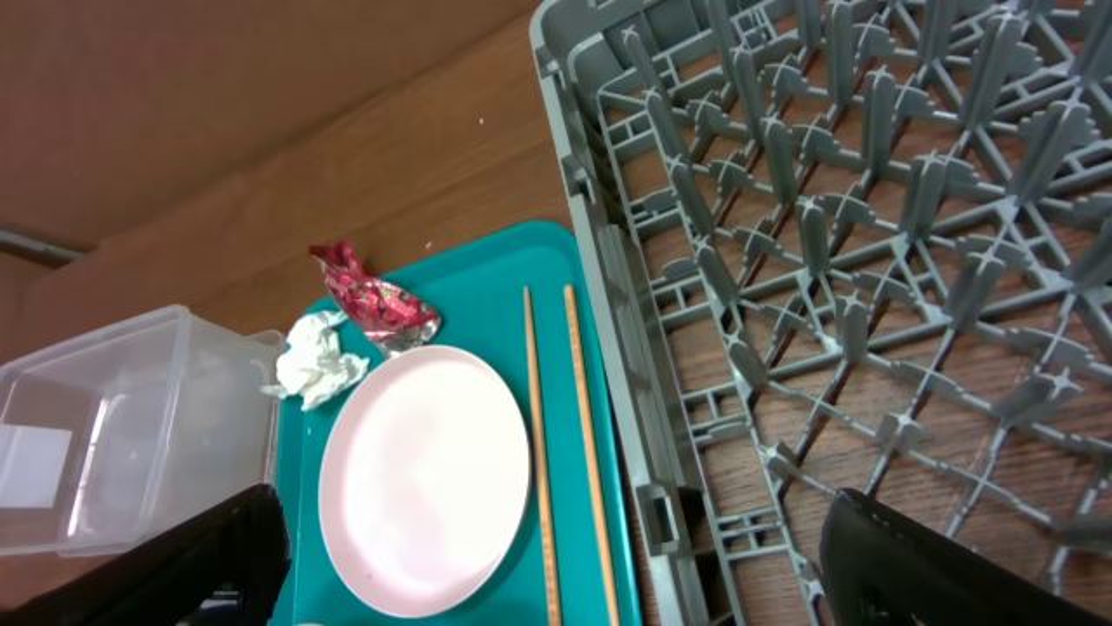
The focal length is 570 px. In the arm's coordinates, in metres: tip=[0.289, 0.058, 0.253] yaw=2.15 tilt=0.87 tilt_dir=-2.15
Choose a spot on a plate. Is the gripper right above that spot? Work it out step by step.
Plate: pixel (426, 479)
Spot straight below the gripper: (751, 518)
Error right in the picture ≈ -0.229 m
Error up in the picture ≈ 0.026 m
Picture right, in the arm's axes = (cos(yaw), sin(yaw)) = (cos(2.15), sin(2.15)) = (-0.547, 0.837)
Picture up, in the arm's axes = (-sin(yaw), cos(yaw)) = (-0.837, -0.547)
Move = error right × picture right + error up × picture up = -0.229 × (-0.547, 0.837) + 0.026 × (-0.837, -0.547) = (0.104, -0.206) m
Target = tip + move = (0.289, 0.058) + (0.104, -0.206) = (0.393, -0.148) m
Distance to move = √(0.104² + (-0.206)²) = 0.231 m
Lined up (within 0.02 m)? 0.231 ≥ 0.02, so no
